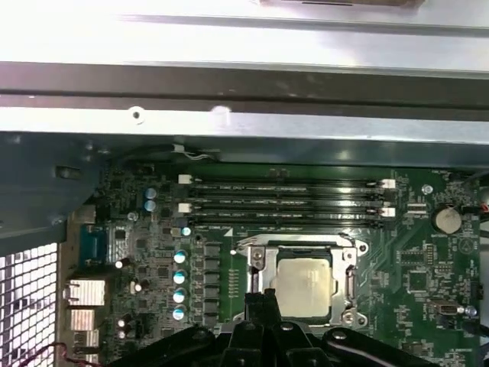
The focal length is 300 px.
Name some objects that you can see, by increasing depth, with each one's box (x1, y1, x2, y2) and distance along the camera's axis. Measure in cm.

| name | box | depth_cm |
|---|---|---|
| white cable connector | [173, 144, 212, 161] | 18.5 |
| blue-topped capacitor | [173, 288, 186, 304] | 21.9 |
| blue-topped capacitor | [173, 305, 186, 321] | 21.9 |
| blue-topped capacitor | [173, 270, 186, 284] | 21.9 |
| blue-topped capacitor | [144, 200, 157, 212] | 22.0 |
| blue-topped capacitor | [173, 250, 187, 264] | 22.0 |
| blue-topped capacitor | [144, 187, 157, 200] | 22.0 |
| blue-topped capacitor | [180, 227, 192, 236] | 22.1 |
| metal CPU socket bracket | [236, 234, 369, 329] | 22.3 |
| black RAM slot | [193, 206, 382, 217] | 22.5 |
| black RAM slot | [186, 196, 384, 208] | 22.7 |
| black RAM slot | [190, 183, 384, 194] | 23.1 |
| green motherboard | [83, 161, 480, 367] | 23.4 |

